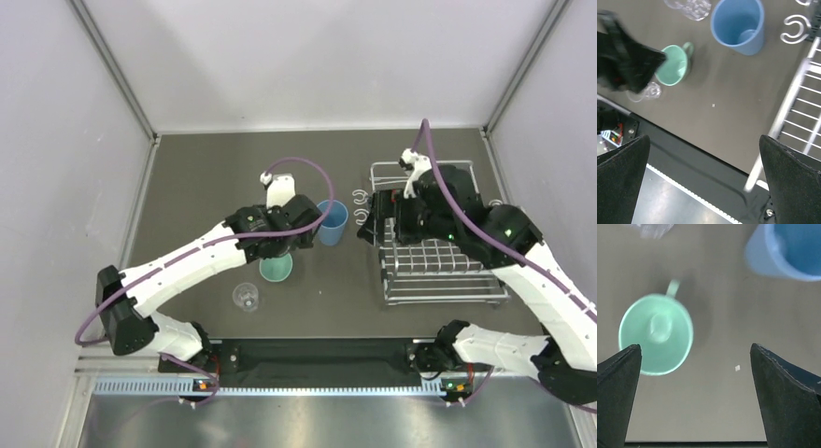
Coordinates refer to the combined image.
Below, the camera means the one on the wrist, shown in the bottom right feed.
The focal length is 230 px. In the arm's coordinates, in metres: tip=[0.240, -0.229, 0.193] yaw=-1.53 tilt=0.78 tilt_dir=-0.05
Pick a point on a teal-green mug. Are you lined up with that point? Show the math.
Teal-green mug: at (656, 334)
Spot straight below the gripper: (688, 327)
Error right in the picture ≈ -0.043 m
Error up in the picture ≈ -0.017 m
Picture right, in the arm's axes = (cos(yaw), sin(yaw)) = (cos(-1.53), sin(-1.53)) = (0.041, -0.999)
Picture up, in the arm's axes = (-sin(yaw), cos(yaw)) = (0.999, 0.041)
Move = error right × picture right + error up × picture up = -0.043 × (0.041, -0.999) + (-0.017) × (0.999, 0.041) = (-0.019, 0.042) m
Target = tip + move = (0.240, -0.229) + (-0.019, 0.042) = (0.221, -0.187) m
Length of the move = √((-0.019)² + 0.042²) = 0.046 m
Lined up (within 0.02 m)? 0.046 ≥ 0.02, so no
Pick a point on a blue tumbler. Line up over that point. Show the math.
Blue tumbler: at (808, 231)
Spot straight below the gripper: (688, 327)
Error right in the picture ≈ 0.136 m
Error up in the picture ≈ 0.107 m
Picture right, in the arm's axes = (cos(yaw), sin(yaw)) = (cos(-1.53), sin(-1.53)) = (0.041, -0.999)
Picture up, in the arm's axes = (-sin(yaw), cos(yaw)) = (0.999, 0.041)
Move = error right × picture right + error up × picture up = 0.136 × (0.041, -0.999) + 0.107 × (0.999, 0.041) = (0.112, -0.131) m
Target = tip + move = (0.240, -0.229) + (0.112, -0.131) = (0.352, -0.360) m
Length of the move = √(0.112² + (-0.131)²) = 0.172 m
Already lined up (within 0.02 m)? 0.172 ≥ 0.02, so no
